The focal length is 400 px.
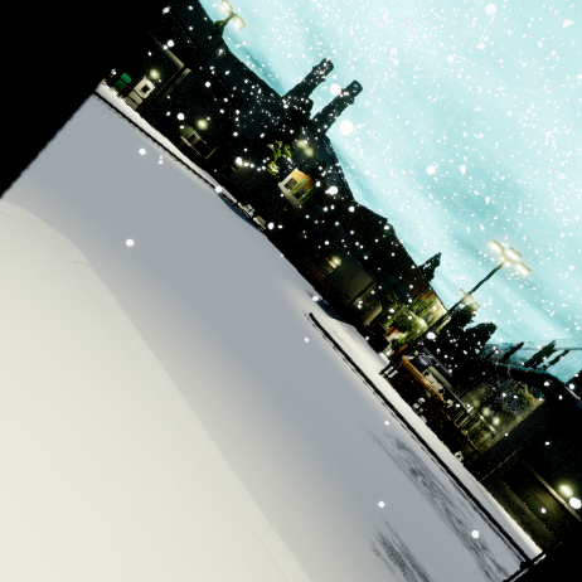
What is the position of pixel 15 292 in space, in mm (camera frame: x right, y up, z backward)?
(-2898, -15, -4175)

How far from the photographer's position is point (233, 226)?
1006 inches

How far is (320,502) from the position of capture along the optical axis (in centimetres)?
673

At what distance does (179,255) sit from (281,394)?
4.83 m

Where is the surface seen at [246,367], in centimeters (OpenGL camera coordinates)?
(-97, -162, -867)

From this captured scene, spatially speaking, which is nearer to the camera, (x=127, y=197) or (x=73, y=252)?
(x=73, y=252)

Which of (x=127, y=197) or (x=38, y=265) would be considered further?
(x=127, y=197)

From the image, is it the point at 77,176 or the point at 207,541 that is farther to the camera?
the point at 77,176

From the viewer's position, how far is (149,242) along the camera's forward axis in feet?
32.3

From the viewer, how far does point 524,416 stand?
2299 cm

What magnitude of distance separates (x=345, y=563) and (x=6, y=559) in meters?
4.92

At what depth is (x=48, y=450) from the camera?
314 cm

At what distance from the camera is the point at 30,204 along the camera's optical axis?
651cm

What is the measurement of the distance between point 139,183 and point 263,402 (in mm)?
9619

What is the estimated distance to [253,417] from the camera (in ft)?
23.4

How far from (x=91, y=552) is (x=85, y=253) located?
506cm

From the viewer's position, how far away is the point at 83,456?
3357 mm

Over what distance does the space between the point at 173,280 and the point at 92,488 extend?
6312mm

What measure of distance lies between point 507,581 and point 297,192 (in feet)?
147

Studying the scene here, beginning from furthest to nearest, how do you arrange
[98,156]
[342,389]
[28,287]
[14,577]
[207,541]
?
[342,389]
[98,156]
[28,287]
[207,541]
[14,577]

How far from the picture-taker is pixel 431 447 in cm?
1827

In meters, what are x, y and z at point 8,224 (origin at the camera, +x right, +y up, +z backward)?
(-3.60, 0.85, -5.02)

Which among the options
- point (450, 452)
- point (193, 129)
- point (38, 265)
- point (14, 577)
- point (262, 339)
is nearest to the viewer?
point (14, 577)
